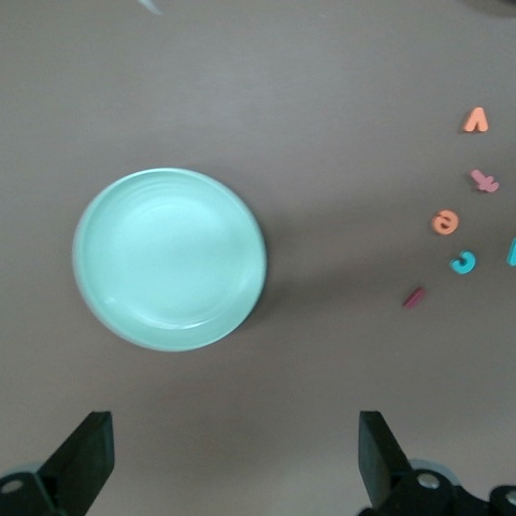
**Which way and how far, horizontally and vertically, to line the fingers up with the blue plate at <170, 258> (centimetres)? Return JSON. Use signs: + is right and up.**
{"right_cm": -9.2, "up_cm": 4.1}

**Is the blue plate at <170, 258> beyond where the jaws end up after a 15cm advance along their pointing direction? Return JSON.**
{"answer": true}

